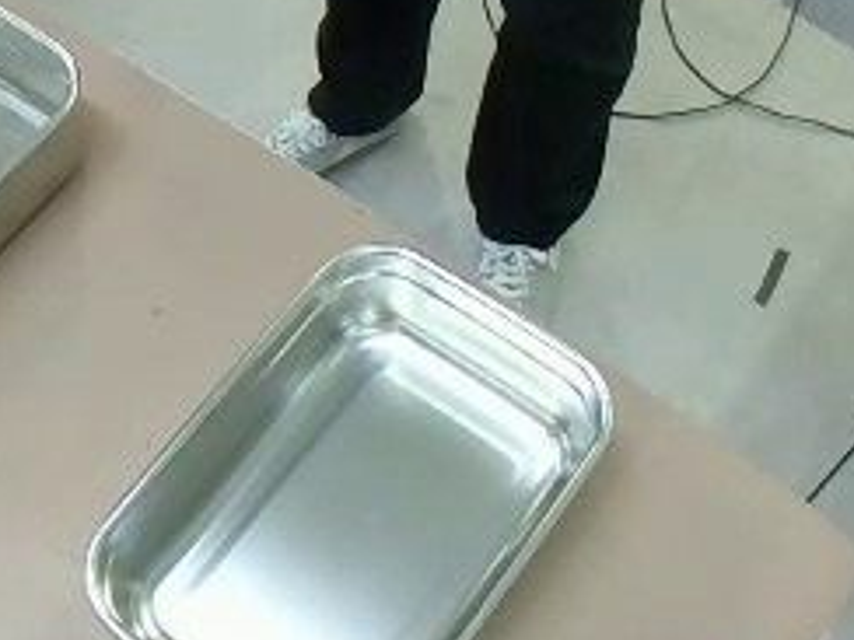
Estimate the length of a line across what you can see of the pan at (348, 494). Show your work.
Physical size ≈ 13.0 cm
Opposite edges: (212, 392), (494, 611)
Size in pixels = √((494 − 212)² + (611 − 392)²) = 357 px
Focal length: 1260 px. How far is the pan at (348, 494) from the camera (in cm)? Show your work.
Depth = focal length × physical size ÷ size in pixels = 1260 × 13.0 ÷ 357 = 45.9 cm
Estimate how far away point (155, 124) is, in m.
0.58
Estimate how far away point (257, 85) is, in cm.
172.5
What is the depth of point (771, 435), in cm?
144.6
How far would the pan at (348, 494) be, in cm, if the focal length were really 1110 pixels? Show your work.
Depth = focal length × physical size ÷ size in pixels = 1110 × 13.0 ÷ 357 = 40.4 cm
